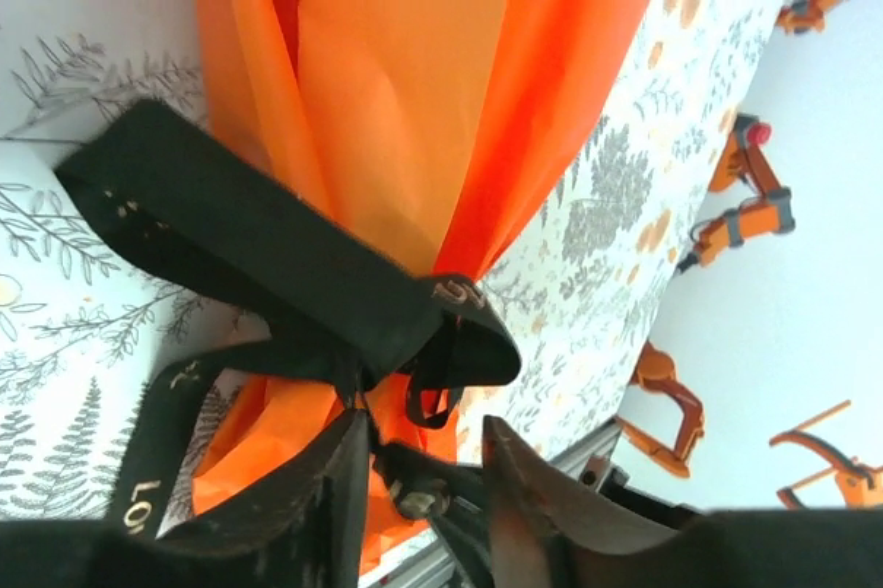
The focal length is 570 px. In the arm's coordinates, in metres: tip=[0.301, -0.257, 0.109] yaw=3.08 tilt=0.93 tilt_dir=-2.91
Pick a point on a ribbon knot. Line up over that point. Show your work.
Ribbon knot: at (396, 314)
Spot straight below the gripper: (340, 377)
Error right in the picture ≈ 0.013 m
Error up in the picture ≈ 0.020 m
Picture right, in the arm's axes = (cos(yaw), sin(yaw)) = (cos(3.08), sin(3.08)) = (-0.998, 0.062)
Picture up, in the arm's axes = (-sin(yaw), cos(yaw)) = (-0.062, -0.998)
Move = error right × picture right + error up × picture up = 0.013 × (-0.998, 0.062) + 0.020 × (-0.062, -0.998) = (-0.014, -0.019) m
New position = tip + move = (0.301, -0.257) + (-0.014, -0.019) = (0.287, -0.276) m
Length of the move = √((-0.014)² + (-0.019)²) = 0.024 m
Lined up before the move (within 0.02 m)? 0.024 ≥ 0.02, so no
